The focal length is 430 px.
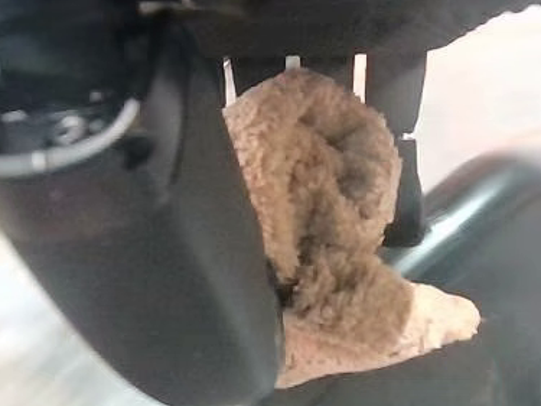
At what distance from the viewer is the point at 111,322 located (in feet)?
0.228

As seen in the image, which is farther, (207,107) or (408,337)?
(408,337)

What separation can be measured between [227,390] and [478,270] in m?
0.119

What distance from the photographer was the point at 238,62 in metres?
0.093

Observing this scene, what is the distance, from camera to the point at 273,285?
85mm

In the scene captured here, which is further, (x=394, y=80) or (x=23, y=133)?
(x=394, y=80)

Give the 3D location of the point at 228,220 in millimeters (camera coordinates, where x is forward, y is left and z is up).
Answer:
(68, 6, -3)

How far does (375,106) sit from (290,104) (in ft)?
0.096

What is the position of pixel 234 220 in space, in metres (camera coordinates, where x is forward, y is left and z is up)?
(0.069, 0.006, -0.003)

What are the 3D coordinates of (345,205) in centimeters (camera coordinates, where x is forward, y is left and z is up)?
(8.7, -1.5, 0.0)

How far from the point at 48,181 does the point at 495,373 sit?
0.140 metres

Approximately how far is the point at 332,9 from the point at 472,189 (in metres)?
0.157

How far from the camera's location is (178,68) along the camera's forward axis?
0.181ft

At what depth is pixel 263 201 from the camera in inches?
3.16

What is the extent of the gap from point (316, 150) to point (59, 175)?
4.9 cm

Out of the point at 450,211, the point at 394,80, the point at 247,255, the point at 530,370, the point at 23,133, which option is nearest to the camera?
the point at 23,133

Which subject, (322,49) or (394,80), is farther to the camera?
(394,80)

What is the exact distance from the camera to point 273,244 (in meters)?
0.083

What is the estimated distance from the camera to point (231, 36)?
0.202 feet

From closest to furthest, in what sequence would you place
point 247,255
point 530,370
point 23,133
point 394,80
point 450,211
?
1. point 23,133
2. point 247,255
3. point 394,80
4. point 530,370
5. point 450,211

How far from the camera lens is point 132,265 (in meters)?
0.062

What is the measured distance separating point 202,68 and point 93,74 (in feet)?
0.047

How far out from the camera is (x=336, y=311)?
0.089m
